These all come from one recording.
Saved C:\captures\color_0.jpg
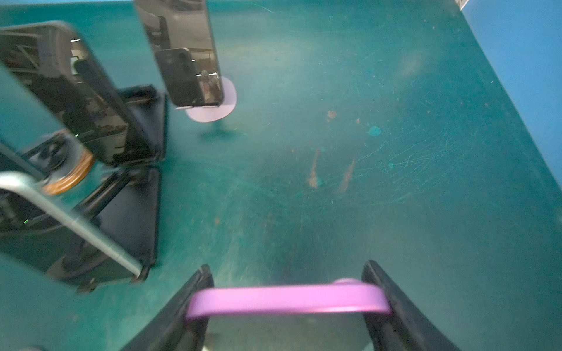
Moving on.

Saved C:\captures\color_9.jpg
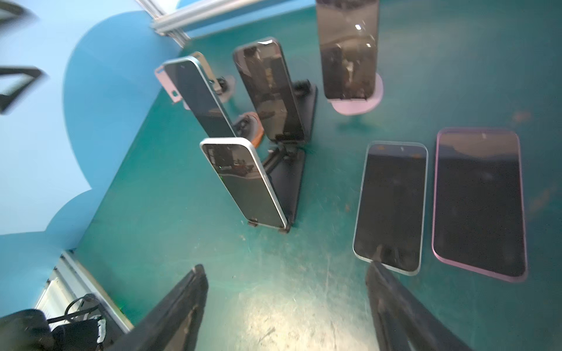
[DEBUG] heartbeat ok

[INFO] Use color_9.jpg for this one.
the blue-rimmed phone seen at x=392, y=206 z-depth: 0.247 m
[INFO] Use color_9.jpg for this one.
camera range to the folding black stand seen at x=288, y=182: 0.320 m
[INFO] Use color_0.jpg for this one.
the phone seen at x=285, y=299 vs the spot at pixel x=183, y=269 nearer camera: the phone seen at x=285, y=299
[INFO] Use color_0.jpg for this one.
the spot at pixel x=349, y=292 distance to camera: 0.066 m
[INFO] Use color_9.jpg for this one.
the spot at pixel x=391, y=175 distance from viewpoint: 0.260 m
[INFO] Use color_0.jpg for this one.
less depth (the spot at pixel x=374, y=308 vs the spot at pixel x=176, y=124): the spot at pixel x=374, y=308
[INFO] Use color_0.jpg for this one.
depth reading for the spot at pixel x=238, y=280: 0.229 m
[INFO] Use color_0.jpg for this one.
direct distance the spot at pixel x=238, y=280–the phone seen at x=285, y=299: 0.192 m
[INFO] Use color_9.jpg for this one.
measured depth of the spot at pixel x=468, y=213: 0.215 m
